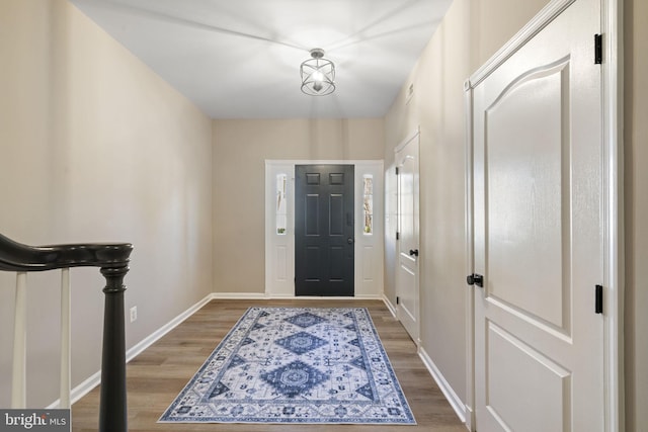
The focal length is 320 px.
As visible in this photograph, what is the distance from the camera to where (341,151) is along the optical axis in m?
4.73

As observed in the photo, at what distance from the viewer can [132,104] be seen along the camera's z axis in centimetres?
285

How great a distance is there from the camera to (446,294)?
2.28m

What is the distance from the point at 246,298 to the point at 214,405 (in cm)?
266

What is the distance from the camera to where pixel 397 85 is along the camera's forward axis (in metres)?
3.53

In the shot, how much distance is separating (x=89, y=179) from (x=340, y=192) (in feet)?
10.3

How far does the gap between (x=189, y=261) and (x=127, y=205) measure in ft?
4.70

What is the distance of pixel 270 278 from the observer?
15.6 feet

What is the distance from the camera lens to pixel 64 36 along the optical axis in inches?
83.0

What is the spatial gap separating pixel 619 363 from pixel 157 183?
11.7 feet

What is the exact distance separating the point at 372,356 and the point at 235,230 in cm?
283

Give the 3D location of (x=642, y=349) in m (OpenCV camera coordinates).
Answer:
(0.89, 0.37, 0.89)

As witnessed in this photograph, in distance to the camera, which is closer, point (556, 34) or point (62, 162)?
point (556, 34)

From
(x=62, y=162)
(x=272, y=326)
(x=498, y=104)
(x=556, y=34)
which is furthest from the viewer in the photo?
(x=272, y=326)

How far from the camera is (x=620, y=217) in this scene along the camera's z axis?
933 mm

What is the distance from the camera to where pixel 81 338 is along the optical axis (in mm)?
2238

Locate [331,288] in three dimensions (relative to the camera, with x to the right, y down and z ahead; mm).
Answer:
(115, 1099, 4773)

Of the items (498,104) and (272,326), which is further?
(272,326)

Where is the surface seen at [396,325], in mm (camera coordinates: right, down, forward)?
(824, 1244, 3602)

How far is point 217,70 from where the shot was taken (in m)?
3.17

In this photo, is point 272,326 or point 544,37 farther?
point 272,326

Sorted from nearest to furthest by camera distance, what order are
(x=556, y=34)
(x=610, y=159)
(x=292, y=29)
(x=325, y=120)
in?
(x=610, y=159), (x=556, y=34), (x=292, y=29), (x=325, y=120)

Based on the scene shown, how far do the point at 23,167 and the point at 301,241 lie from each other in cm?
333
